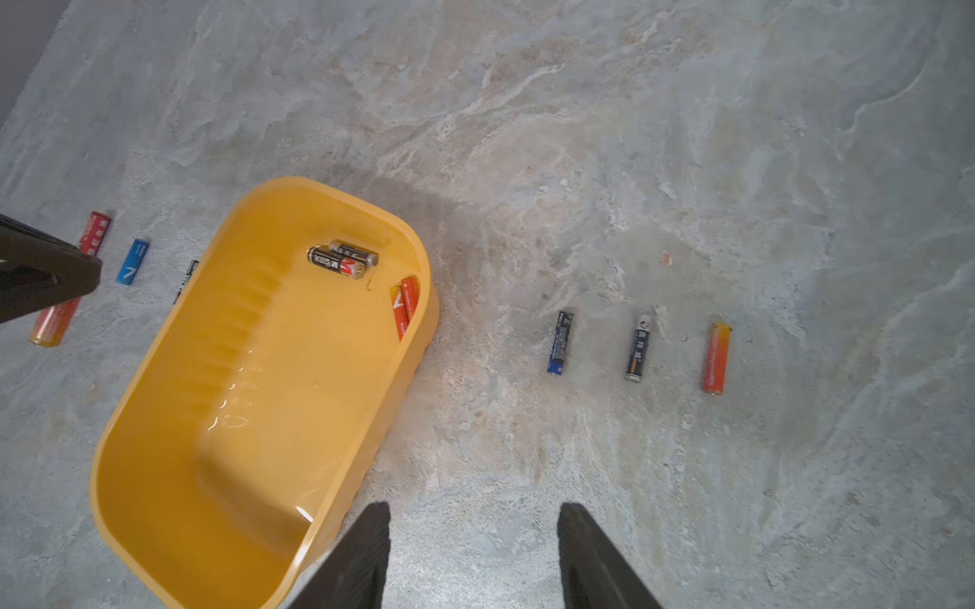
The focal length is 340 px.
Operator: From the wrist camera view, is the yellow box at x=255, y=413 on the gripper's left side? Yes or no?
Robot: yes
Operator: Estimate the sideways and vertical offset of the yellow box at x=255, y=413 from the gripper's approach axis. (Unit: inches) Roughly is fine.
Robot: left by 7 in, down by 4 in
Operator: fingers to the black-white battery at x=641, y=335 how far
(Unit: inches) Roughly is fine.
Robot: approximately 7 in
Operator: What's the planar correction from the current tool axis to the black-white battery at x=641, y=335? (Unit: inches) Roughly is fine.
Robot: right by 4 in, down by 1 in
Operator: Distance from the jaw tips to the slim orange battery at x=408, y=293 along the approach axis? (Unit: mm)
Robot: approximately 187 mm
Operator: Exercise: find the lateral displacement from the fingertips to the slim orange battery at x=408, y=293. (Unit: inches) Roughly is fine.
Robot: left by 2 in
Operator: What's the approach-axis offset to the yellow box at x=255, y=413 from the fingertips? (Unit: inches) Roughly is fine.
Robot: approximately 6 in
